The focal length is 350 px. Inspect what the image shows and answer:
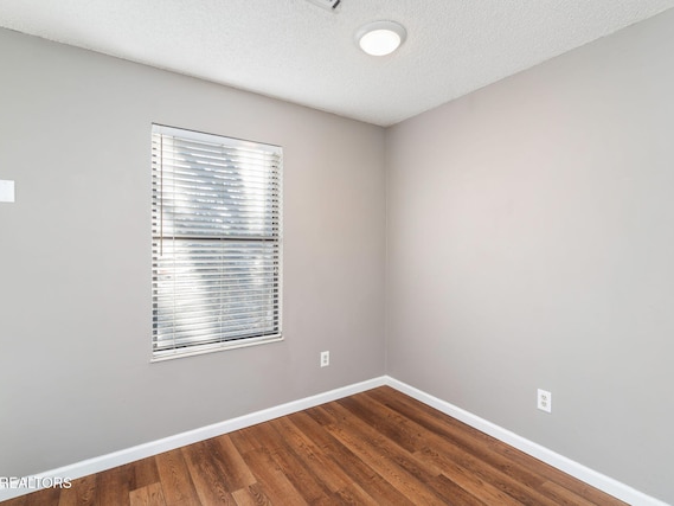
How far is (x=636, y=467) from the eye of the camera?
1.73 metres

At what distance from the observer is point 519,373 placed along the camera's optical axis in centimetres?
225

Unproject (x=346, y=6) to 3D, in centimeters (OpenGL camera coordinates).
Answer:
(5, 116, -164)

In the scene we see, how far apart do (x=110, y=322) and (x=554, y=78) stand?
3.02m

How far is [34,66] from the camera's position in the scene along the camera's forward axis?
6.22 feet

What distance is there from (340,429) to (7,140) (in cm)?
262

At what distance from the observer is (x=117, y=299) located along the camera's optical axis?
2.10 meters

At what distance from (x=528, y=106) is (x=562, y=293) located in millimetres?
1190

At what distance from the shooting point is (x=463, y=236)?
2.61 meters

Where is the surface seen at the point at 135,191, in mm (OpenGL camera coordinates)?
(-1231, 377, -2156)

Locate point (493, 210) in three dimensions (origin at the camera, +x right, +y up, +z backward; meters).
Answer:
(1.09, 0.30, -2.40)

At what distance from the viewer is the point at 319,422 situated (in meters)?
2.60

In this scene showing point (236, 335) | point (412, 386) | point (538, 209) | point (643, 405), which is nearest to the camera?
point (643, 405)

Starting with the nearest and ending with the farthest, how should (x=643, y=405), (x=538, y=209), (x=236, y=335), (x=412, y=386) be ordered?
(x=643, y=405) → (x=538, y=209) → (x=236, y=335) → (x=412, y=386)

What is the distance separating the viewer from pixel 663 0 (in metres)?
1.57

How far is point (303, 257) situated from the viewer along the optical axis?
2809mm

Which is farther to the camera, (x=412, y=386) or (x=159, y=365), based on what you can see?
(x=412, y=386)

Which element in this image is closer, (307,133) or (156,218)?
(156,218)

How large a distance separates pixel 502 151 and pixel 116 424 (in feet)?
9.79

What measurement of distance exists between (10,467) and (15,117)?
182cm

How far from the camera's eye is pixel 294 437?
2395 mm

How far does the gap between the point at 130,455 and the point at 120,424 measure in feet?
0.67

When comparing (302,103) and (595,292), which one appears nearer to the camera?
(595,292)
